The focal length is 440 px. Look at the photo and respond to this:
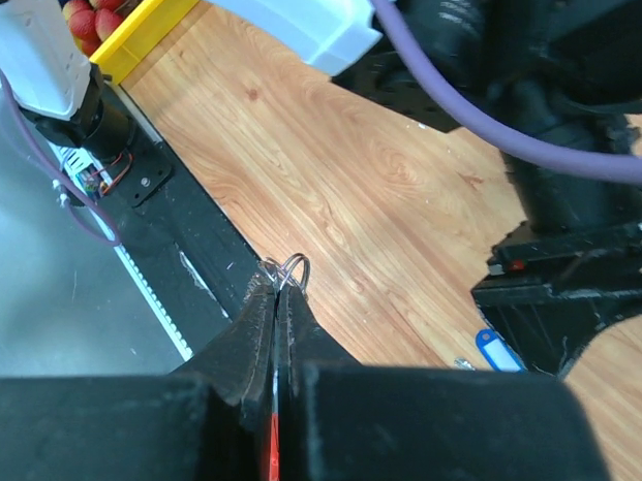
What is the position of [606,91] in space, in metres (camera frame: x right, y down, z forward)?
(0.128, -0.067, 0.212)

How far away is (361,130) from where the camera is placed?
1.544ft

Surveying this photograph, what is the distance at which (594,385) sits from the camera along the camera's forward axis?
1.220 feet

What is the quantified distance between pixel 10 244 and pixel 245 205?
34.8 centimetres

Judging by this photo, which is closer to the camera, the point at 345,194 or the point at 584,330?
the point at 584,330

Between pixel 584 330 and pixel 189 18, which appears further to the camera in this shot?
pixel 189 18

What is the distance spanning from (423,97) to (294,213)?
257 mm

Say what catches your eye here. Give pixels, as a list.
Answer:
- small metal ring (294, 271)

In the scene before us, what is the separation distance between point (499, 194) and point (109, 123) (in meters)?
0.425

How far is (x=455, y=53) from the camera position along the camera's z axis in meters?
0.205

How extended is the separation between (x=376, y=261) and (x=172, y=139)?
293 millimetres

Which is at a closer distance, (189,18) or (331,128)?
(331,128)

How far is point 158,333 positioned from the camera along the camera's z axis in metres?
0.473

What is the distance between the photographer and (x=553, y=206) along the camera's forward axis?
0.255 m

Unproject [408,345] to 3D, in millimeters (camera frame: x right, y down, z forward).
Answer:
(79, 95, 412)

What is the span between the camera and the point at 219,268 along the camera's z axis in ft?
1.550

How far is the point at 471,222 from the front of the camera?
16.65 inches

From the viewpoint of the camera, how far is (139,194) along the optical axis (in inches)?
20.26
